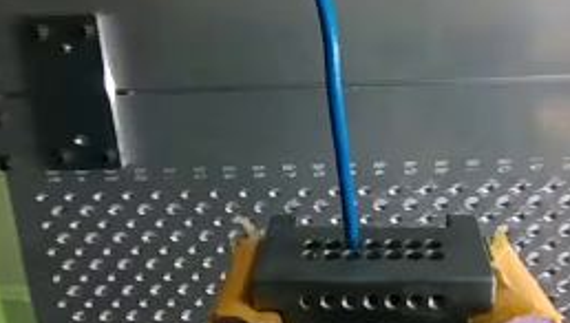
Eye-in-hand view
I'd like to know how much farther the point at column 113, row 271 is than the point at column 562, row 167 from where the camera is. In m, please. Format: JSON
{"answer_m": 0.079}

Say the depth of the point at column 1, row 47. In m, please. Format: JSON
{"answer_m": 0.450}

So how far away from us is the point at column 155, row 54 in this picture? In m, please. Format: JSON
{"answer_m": 0.433}

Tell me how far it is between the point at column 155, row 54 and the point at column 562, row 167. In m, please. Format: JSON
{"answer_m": 0.267}

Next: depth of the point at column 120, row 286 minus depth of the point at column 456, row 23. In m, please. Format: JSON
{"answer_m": 0.094}

